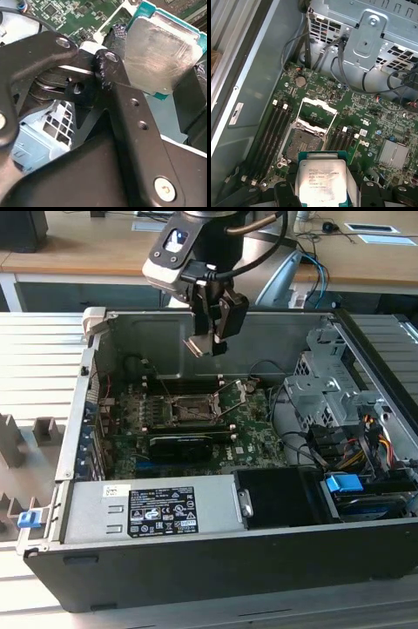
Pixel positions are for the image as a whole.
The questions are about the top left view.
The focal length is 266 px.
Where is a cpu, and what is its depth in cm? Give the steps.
Pixel: (162, 57)
Edge pixels: (126, 36), (188, 69)
Span in the image = sqrt((188 - 126)^2 + (69 - 36)^2) = 70 px
Actual span: about 4.0 cm
Distance = focal length * actual span / span in the image = 266 * 4.0 / 70 = 15.2 cm
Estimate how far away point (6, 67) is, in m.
0.077
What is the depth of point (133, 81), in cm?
15.6
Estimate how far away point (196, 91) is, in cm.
13.6
